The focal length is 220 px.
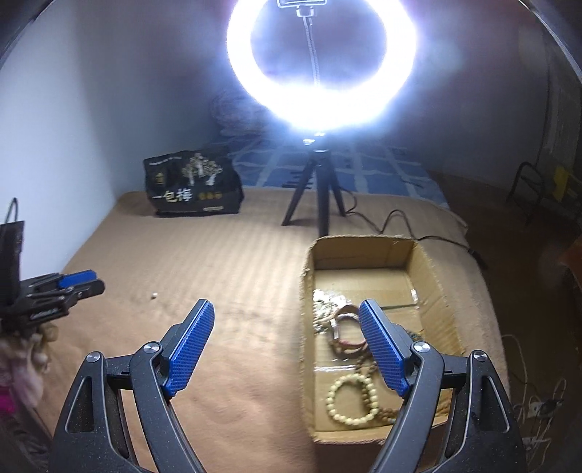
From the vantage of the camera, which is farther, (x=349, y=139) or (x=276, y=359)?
(x=349, y=139)

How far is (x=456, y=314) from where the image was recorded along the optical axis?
10.16 inches

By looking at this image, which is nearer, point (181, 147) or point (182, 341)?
point (182, 341)

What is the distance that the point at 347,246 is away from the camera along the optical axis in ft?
1.054

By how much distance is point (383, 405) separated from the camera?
0.183 metres

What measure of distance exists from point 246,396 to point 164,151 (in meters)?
0.905

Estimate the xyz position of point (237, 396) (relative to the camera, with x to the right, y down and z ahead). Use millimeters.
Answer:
(-58, 182, 213)

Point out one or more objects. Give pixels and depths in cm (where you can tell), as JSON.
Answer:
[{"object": "open cardboard box", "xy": [433, 287], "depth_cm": 24.6}, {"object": "black tripod", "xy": [322, 194], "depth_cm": 34.6}, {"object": "small white bead", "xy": [154, 295], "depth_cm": 32.8}, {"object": "red bangle", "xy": [347, 333]}, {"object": "cream bead bracelet", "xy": [351, 400]}]

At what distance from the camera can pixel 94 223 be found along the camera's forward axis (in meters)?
0.496

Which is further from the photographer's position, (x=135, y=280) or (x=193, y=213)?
(x=193, y=213)

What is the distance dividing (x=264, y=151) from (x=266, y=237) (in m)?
0.527

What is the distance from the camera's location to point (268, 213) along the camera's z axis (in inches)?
19.07

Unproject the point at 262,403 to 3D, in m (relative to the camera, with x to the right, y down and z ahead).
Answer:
(-0.027, 0.185, 0.206)

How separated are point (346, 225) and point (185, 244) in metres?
0.328

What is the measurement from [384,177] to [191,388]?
686mm

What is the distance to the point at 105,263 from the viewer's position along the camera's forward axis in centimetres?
39.1

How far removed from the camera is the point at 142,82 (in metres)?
0.539

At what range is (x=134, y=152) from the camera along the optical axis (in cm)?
61.6
